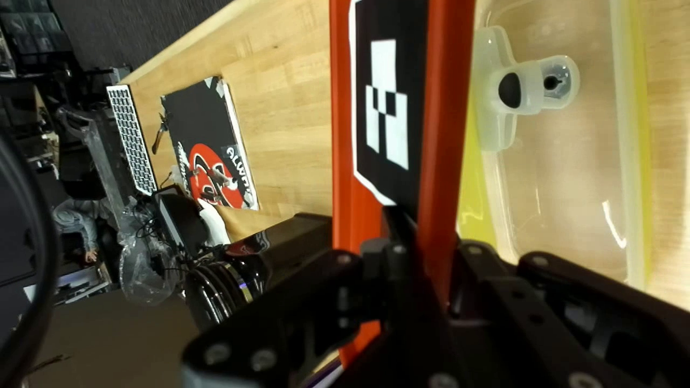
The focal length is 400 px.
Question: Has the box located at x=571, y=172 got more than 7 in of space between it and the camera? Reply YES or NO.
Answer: YES

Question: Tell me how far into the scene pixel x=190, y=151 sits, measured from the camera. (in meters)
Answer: Pixel x=190, y=151 sits 0.761 m from the camera.

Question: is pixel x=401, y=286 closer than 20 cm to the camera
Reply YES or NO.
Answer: YES

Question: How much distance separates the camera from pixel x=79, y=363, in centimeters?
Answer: The z-distance from the camera to pixel x=79, y=363 is 76.6 cm.

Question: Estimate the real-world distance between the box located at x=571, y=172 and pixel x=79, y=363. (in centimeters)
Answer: The distance from the box located at x=571, y=172 to pixel x=79, y=363 is 90.0 cm.

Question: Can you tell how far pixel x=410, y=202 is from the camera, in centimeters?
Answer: The distance between the lens and pixel x=410, y=202 is 14.0 cm.

